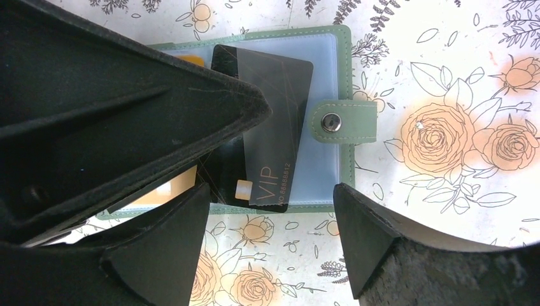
Question: From the camera's perspective, does the black card located at x=246, y=169 sit right or left of the hand?
Answer: left

Question: If the card holder located at x=318, y=44 moves right, does it get farther from the gripper?
Answer: yes

Question: Against the black card located at x=246, y=169, is the card holder located at x=318, y=44 down or up in the picture?
Answer: up

